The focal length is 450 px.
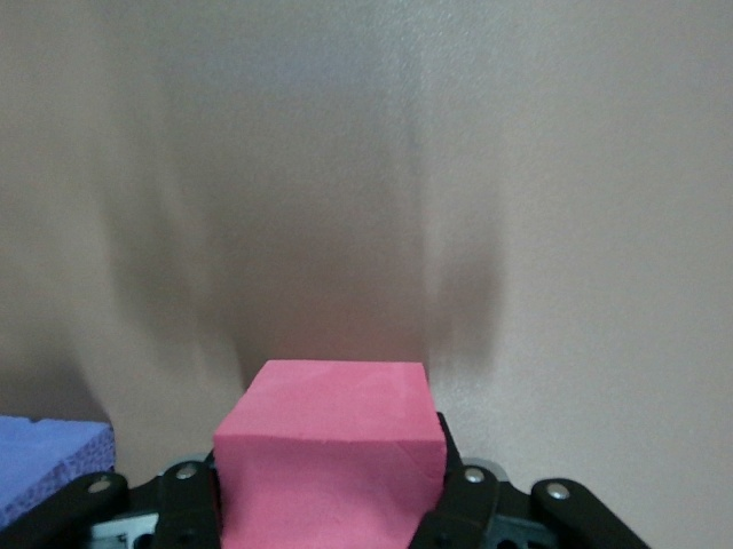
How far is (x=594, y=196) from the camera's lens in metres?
0.16

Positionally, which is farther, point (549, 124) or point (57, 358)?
point (57, 358)

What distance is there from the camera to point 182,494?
10.2 cm

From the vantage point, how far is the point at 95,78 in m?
0.16

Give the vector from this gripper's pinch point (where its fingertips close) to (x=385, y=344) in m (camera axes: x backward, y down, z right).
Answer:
(-0.004, -0.037, 0.016)

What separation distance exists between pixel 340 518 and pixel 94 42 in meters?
0.17

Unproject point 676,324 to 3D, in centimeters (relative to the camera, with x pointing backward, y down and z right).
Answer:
(-16.3, 1.7, 11.3)

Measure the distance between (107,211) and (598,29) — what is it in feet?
0.60

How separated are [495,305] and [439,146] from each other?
0.201ft

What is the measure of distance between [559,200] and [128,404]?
18.3 cm

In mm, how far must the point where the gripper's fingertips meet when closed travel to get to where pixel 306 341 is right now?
41

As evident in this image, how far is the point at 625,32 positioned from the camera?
0.480 feet

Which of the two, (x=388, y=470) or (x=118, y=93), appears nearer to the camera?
(x=388, y=470)

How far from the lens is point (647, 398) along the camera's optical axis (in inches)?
6.62

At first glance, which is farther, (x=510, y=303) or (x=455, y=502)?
(x=510, y=303)

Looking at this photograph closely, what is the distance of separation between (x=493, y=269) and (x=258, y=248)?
0.284 feet

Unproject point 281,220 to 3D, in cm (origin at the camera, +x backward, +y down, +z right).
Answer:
(-16.2, -2.2, -3.2)

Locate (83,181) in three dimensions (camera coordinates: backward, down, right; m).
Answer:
(-0.162, -0.036, -0.106)

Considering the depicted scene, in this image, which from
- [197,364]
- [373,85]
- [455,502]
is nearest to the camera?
[455,502]

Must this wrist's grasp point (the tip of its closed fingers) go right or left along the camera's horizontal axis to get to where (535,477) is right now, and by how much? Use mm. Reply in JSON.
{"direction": "right", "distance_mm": 76}

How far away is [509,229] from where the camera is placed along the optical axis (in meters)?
0.16

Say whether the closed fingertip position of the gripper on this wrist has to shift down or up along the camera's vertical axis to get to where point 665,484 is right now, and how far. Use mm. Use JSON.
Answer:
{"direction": "down", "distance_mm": 19}

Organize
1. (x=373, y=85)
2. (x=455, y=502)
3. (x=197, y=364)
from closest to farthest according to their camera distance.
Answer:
(x=455, y=502) < (x=373, y=85) < (x=197, y=364)

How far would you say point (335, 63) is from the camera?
15.2 centimetres

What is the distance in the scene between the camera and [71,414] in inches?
7.05

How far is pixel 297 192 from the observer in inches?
6.29

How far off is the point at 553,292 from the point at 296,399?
9.9 centimetres
